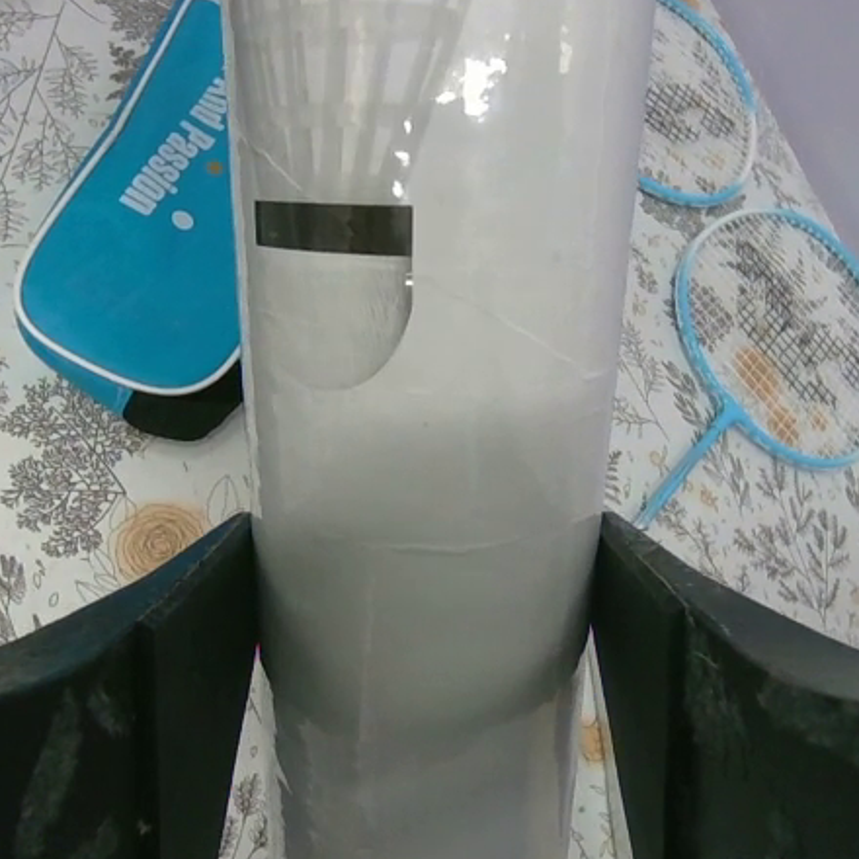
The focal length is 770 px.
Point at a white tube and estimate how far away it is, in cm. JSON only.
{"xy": [432, 328], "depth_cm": 9.9}
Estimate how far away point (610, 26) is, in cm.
9.5
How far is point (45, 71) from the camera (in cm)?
39.2
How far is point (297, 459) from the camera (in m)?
0.110
